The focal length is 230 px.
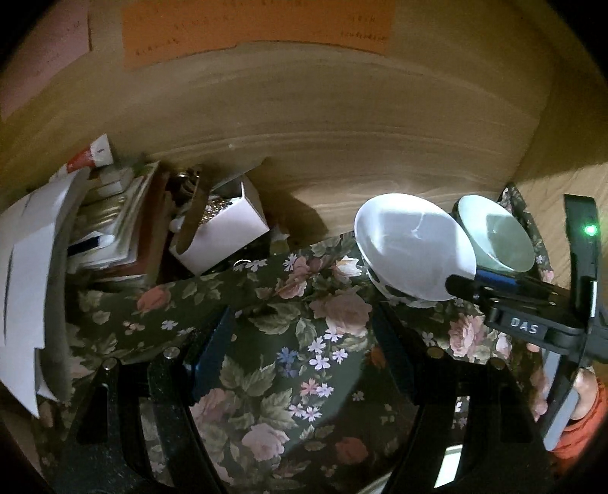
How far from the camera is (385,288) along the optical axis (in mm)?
203

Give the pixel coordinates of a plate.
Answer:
[452, 467]

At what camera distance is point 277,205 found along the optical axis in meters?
0.24

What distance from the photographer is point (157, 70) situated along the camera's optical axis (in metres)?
0.11

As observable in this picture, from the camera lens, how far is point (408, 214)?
260mm

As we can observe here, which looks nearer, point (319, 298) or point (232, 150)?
point (232, 150)

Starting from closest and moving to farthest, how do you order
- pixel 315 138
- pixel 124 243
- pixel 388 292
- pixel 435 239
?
pixel 124 243 < pixel 315 138 < pixel 388 292 < pixel 435 239

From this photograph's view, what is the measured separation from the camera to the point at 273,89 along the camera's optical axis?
0.15m

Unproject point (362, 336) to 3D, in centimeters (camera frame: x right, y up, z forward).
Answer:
(5.2, -8.1, 19.0)

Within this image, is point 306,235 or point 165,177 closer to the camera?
point 165,177

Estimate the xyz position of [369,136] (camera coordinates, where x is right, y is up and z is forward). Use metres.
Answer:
(0.062, 0.103, 0.197)

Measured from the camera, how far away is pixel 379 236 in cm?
25.9

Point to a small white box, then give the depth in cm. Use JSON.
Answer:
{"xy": [224, 231], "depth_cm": 15.1}

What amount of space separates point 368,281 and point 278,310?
0.10 m

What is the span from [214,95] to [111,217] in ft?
0.37

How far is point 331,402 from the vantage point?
0.506 ft

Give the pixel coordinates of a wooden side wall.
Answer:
(562,182)

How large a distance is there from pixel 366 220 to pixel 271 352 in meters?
0.16

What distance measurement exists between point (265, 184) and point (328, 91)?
105 mm

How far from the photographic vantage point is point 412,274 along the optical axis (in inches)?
9.51
